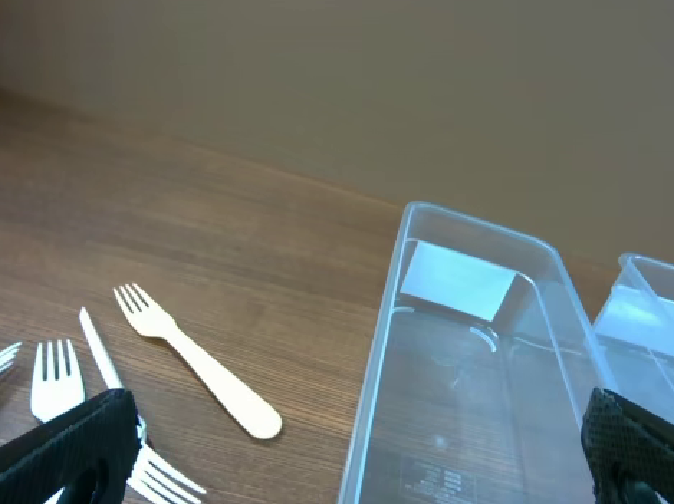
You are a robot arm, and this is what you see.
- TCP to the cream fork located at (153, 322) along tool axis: 20.1 centimeters
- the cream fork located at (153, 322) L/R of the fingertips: Left
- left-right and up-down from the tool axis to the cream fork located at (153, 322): 14.9 centimeters left, 12.1 centimeters down
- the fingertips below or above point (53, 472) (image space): Above
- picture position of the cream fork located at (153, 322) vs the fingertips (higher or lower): Higher
